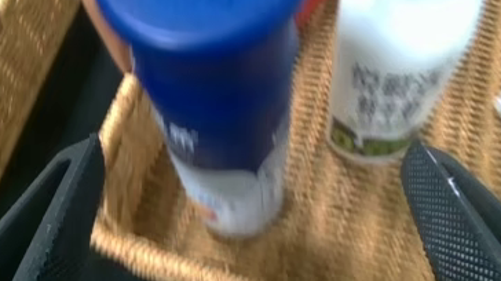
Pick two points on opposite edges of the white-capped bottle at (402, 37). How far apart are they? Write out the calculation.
True span ≈ 4.9 cm
Opposite edges: (336, 24), (465, 50)
Apparent span = √((465 - 336)² + (50 - 24)²) = 132 px
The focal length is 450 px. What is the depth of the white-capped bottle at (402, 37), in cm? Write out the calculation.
Depth = focal length · true span / apparent span = 450 · 4.9 / 132 = 16.7 cm
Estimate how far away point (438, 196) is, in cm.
11.1
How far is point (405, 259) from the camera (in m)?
0.247
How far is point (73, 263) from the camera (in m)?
0.100
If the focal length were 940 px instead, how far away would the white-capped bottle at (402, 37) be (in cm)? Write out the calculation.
Depth = focal length · true span / apparent span = 940 · 4.9 / 132 = 34.9 cm
